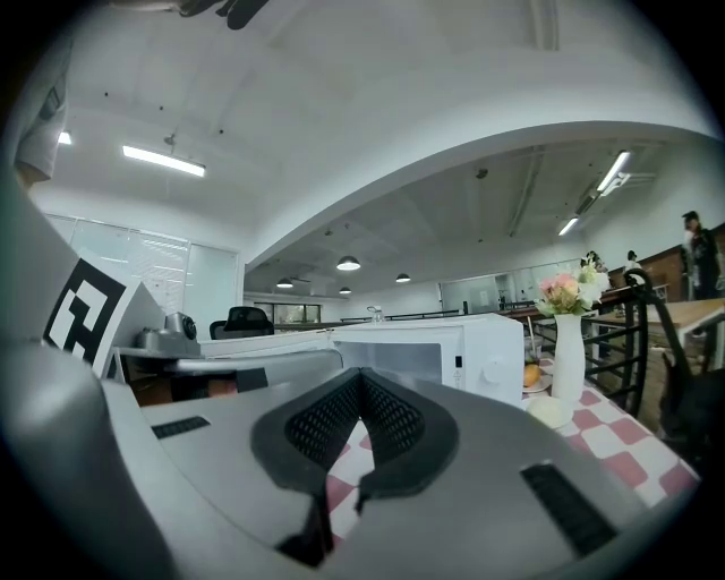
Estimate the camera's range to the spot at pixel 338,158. Approximately 1.63 meters.
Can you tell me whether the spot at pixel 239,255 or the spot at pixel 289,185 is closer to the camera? Going with the spot at pixel 289,185.
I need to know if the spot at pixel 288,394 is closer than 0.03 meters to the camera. Nope.
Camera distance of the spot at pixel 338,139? Somewhere near 1.65 meters.
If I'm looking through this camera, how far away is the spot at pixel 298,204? It's 2.01 meters away.
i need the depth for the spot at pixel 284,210 Approximately 2.23 meters.
